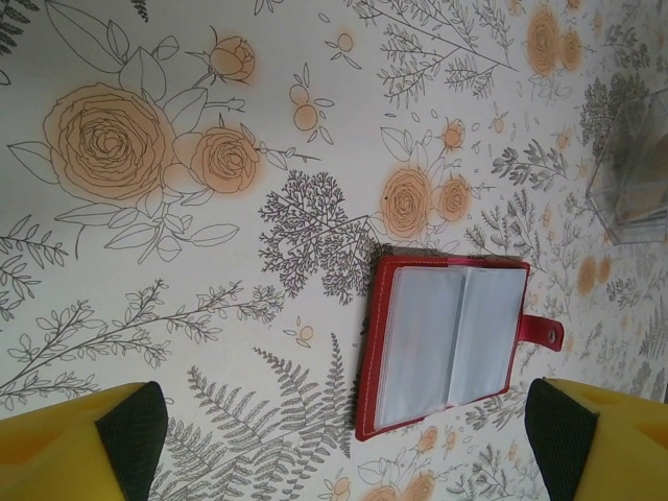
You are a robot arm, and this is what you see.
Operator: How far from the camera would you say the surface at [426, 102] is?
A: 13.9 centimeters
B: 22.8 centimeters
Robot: B
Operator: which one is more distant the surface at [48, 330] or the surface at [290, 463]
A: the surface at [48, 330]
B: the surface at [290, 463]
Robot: B
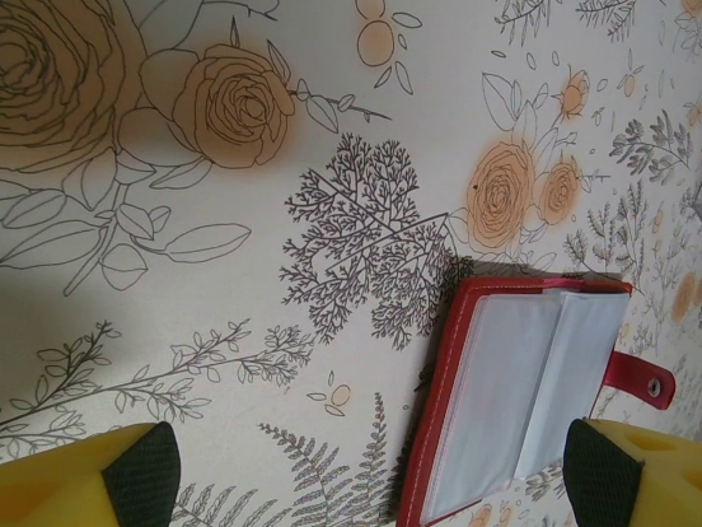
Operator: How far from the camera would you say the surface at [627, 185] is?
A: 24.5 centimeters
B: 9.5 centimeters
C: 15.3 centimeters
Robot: A
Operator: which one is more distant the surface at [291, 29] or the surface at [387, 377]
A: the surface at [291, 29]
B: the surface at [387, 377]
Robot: B
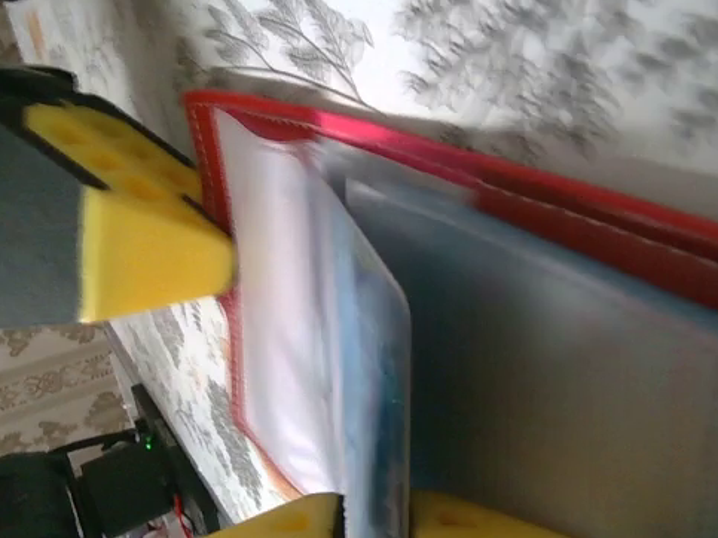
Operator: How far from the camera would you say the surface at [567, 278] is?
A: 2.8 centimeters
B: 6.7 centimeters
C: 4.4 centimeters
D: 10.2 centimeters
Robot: B
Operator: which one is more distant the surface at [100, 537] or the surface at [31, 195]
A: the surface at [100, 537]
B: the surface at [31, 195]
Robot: A
